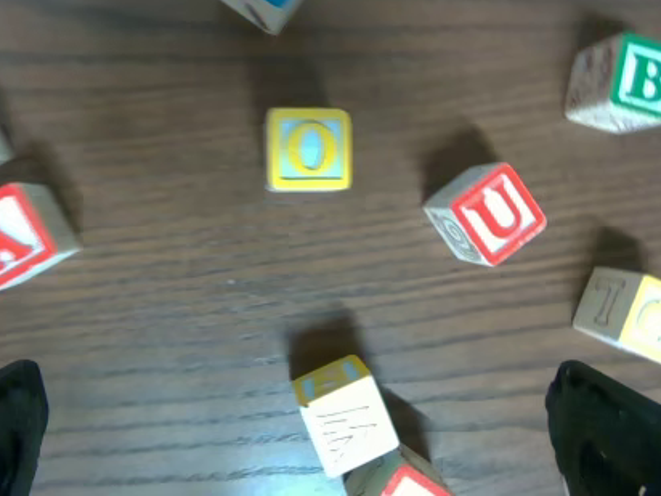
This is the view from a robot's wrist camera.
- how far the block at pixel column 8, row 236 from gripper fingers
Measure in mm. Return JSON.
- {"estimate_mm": 132}
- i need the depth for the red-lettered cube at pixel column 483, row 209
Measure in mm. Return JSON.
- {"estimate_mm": 199}
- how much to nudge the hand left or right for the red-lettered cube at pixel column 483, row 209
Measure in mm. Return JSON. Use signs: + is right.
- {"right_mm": 73}
